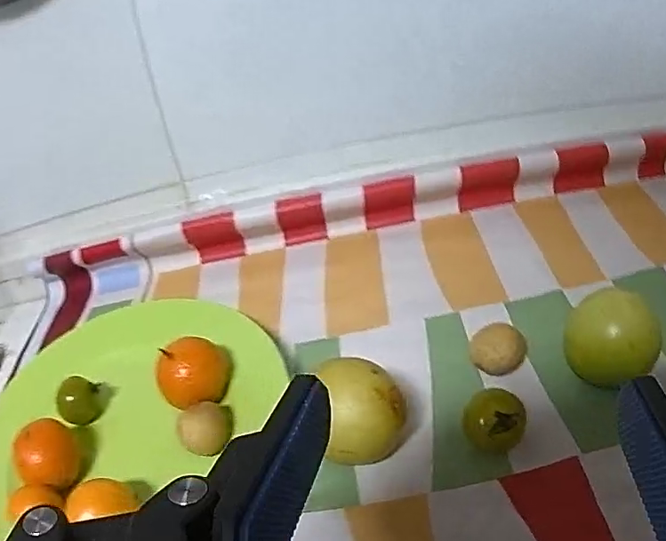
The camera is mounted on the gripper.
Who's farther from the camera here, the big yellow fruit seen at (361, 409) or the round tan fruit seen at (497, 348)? the round tan fruit
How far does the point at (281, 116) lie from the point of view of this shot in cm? approx. 38.7 centimeters
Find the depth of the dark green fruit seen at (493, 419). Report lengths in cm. approx. 22.4 centimeters
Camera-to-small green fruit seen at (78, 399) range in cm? approx. 29.6 centimeters
